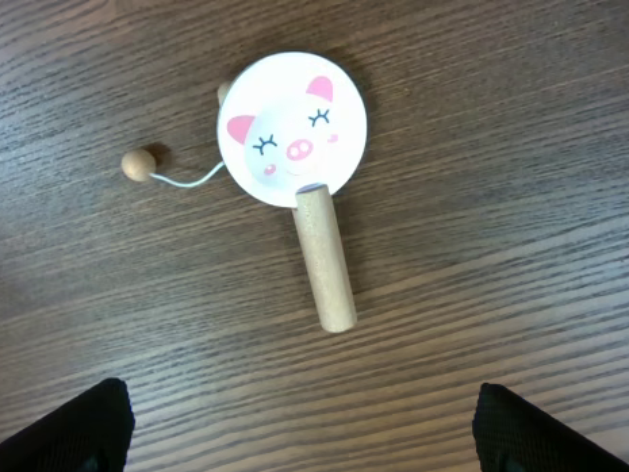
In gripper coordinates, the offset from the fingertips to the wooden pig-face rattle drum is 0.003 m left, 0.050 m up and 0.075 m forward.
